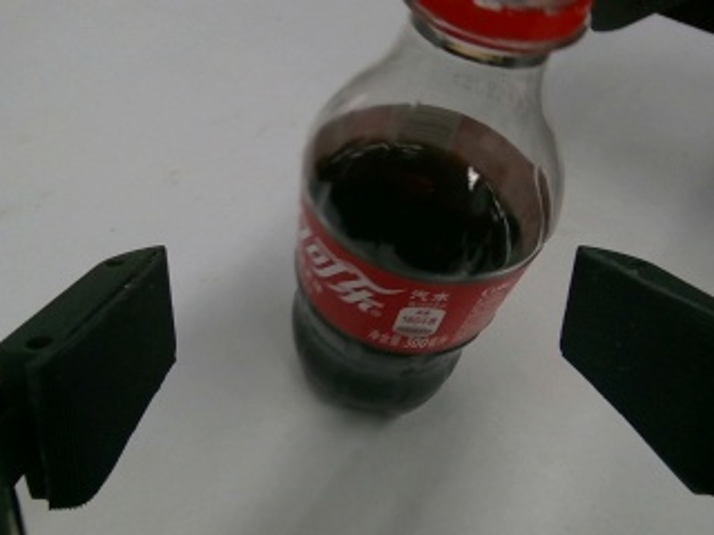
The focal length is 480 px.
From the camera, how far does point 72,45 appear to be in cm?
28.0

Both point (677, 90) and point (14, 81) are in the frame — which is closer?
point (14, 81)

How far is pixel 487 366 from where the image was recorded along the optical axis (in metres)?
0.199

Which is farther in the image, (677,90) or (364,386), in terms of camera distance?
(677,90)

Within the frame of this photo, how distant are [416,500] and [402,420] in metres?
0.028

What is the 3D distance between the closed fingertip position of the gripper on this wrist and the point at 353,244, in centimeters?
1.5

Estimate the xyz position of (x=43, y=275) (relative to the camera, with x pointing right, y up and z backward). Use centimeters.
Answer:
(-12.9, -0.3, -19.2)

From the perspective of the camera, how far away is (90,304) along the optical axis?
0.232 ft

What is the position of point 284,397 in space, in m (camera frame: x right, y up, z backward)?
(-0.027, -0.049, -0.179)

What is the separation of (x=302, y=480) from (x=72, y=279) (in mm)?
123

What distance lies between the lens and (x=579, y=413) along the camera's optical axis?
0.631 feet

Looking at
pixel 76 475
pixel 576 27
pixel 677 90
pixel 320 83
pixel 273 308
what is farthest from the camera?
pixel 677 90

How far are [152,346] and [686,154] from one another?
1.071ft

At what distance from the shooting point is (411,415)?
0.599 ft

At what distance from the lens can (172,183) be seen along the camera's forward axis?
9.08 inches

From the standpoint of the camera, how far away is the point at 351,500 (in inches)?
6.40

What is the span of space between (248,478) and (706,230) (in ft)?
0.845

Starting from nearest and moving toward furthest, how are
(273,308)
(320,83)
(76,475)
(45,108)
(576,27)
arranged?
(76,475)
(576,27)
(273,308)
(45,108)
(320,83)

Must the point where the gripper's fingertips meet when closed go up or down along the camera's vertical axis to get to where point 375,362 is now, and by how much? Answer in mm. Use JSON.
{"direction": "down", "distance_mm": 22}

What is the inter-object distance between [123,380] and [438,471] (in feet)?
0.426

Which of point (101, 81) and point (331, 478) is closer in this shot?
point (331, 478)

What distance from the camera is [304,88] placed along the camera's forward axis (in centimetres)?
28.8

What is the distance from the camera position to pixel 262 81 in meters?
0.286

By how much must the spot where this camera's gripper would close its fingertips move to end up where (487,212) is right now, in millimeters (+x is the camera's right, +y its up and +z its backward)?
(25, 19, -3)

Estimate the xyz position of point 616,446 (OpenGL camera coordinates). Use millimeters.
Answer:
(98, -68, -187)

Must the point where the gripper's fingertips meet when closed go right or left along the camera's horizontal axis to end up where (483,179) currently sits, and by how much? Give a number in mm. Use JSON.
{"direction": "right", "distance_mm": 24}

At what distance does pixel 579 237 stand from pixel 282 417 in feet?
0.562
